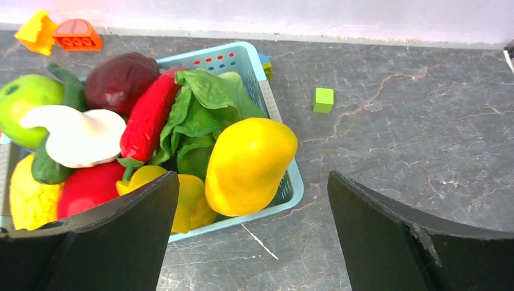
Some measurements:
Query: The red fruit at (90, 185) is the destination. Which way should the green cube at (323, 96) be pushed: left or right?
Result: left
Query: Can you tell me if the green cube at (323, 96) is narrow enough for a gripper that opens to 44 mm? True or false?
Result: true
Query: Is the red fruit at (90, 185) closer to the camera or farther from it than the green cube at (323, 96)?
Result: closer
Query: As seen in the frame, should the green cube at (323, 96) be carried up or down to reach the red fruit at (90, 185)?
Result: down
